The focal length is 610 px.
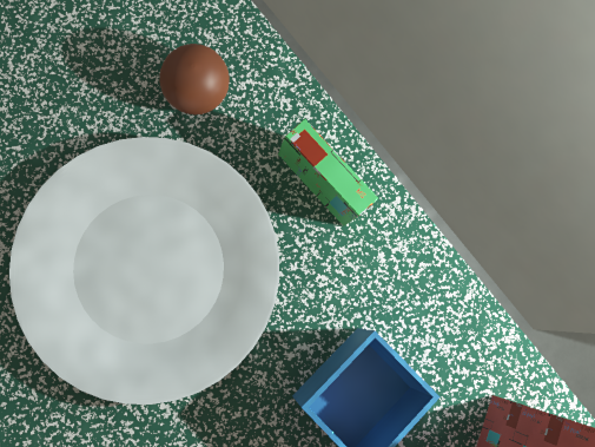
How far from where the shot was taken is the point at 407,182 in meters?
1.557

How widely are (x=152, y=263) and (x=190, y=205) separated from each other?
2.63 inches

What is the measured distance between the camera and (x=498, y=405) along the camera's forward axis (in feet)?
1.934

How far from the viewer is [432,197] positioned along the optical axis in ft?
4.977

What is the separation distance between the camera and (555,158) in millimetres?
1012

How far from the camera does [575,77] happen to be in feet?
2.804

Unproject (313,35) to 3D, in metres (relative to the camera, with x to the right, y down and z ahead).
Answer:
(0.039, -0.451, 1.464)

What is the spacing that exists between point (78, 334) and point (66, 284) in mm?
48

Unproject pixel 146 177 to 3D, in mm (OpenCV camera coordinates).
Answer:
(-147, -45, 587)

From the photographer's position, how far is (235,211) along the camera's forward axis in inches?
23.20

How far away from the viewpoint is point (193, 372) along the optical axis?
561mm

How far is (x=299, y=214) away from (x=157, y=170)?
0.147m

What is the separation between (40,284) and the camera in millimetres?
556

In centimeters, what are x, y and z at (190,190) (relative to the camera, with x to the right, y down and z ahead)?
(-10.5, -3.2, 59.2)

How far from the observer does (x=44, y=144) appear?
588 mm

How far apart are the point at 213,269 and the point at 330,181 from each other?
0.144m

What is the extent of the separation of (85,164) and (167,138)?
0.082 m
